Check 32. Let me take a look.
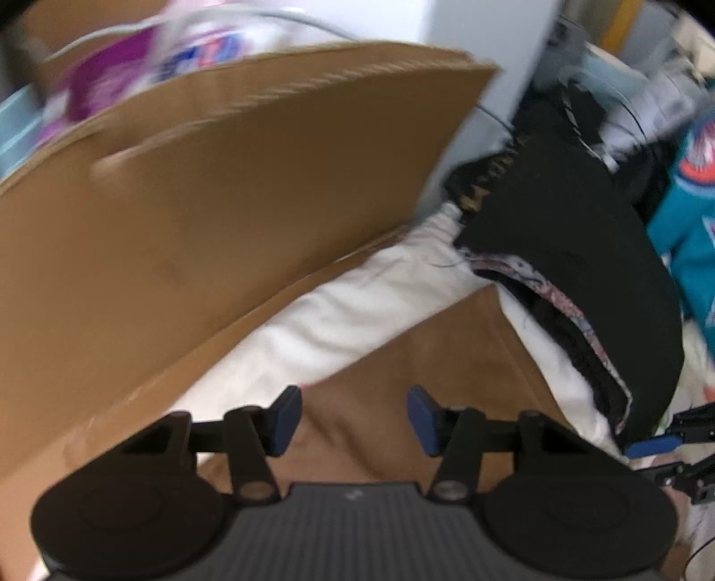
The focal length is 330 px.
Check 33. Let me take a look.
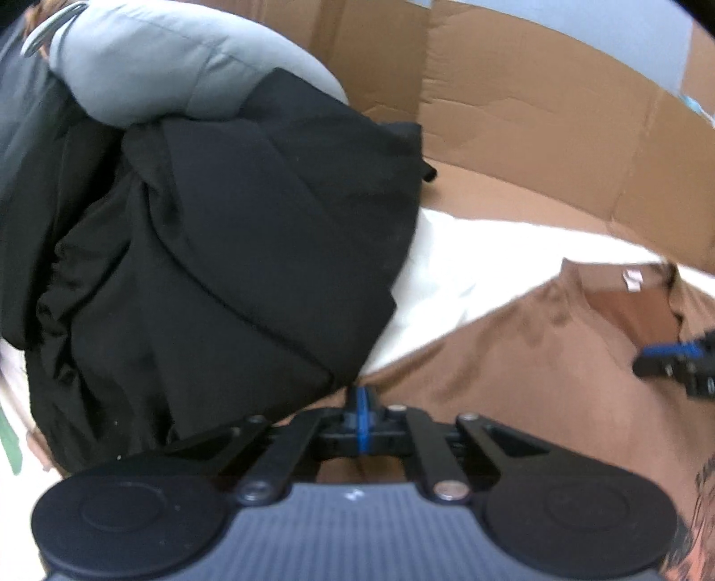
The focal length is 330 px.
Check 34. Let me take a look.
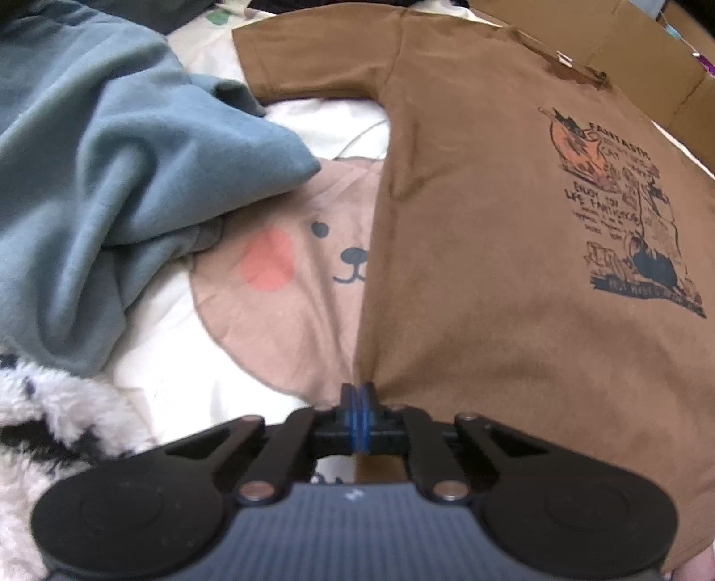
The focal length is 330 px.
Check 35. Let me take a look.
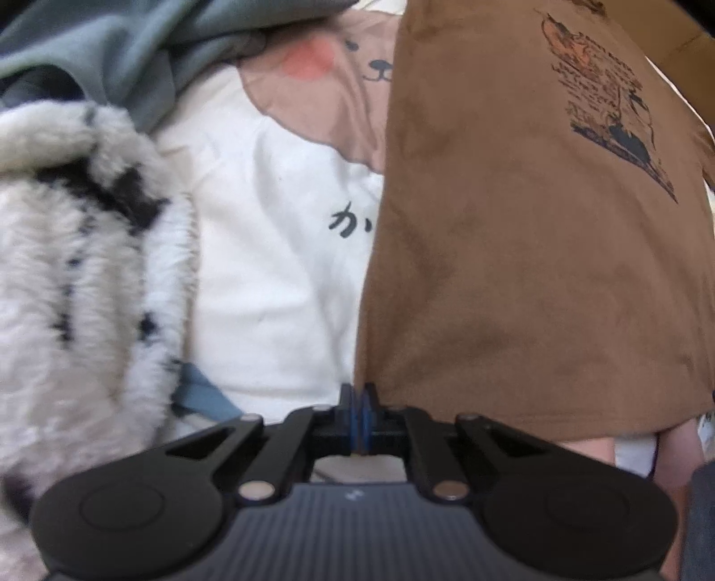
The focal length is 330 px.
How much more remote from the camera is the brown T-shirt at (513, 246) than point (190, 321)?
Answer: 35 mm
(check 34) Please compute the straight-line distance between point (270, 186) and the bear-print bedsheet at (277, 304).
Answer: 64 mm
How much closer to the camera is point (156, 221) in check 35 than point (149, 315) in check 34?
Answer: 22 mm
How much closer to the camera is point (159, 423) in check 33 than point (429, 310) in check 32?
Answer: 145 mm
